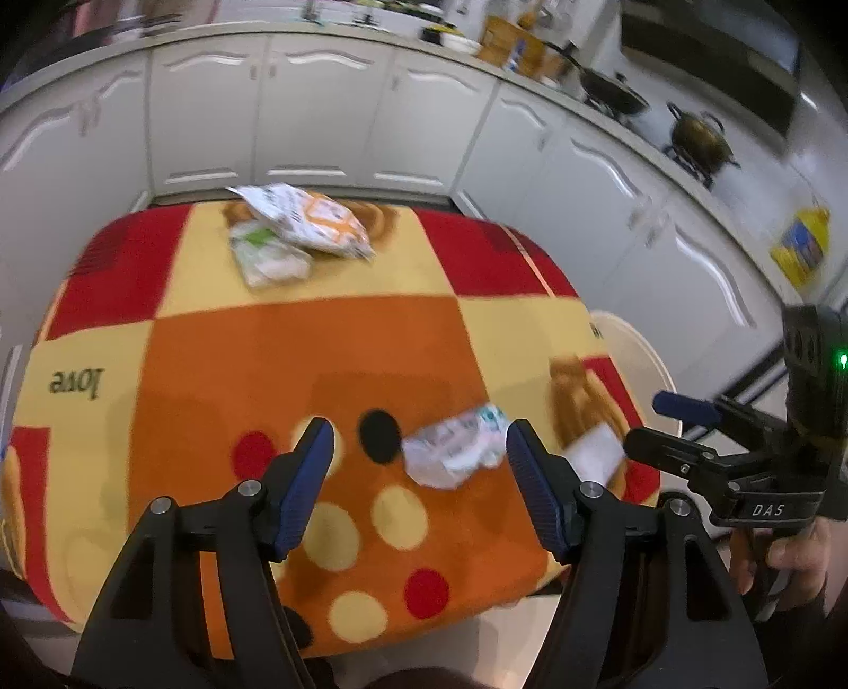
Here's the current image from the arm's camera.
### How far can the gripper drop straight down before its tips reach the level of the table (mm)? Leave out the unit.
66

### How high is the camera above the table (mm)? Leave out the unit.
185

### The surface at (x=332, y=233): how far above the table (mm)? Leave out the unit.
27

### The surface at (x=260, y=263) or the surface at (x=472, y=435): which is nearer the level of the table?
surface at (x=260, y=263)

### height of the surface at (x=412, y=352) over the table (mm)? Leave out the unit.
0

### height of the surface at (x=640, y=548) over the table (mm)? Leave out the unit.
126

